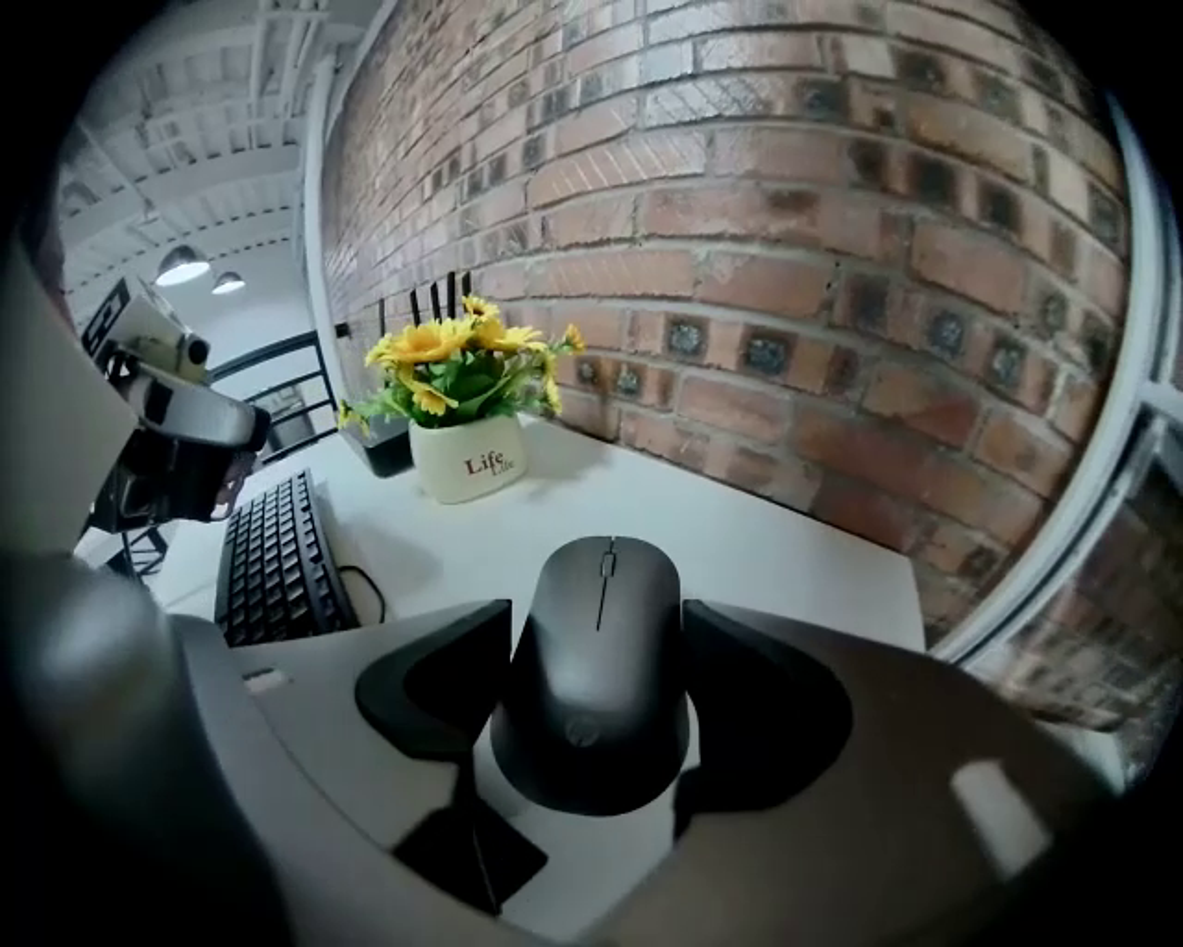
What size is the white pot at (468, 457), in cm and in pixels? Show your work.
Physical size ≈ 11.3 cm
Edge pixels: (414, 464), (525, 457)
Size in the image = √((525 − 414)² + (464 − 457)²) = 111 px
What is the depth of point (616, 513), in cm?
25.9
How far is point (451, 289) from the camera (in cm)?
26.7
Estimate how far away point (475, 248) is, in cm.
37.6
